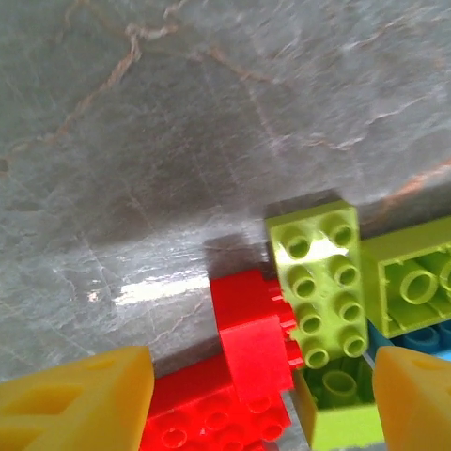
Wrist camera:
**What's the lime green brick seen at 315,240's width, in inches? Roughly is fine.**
Looks like 1 in.

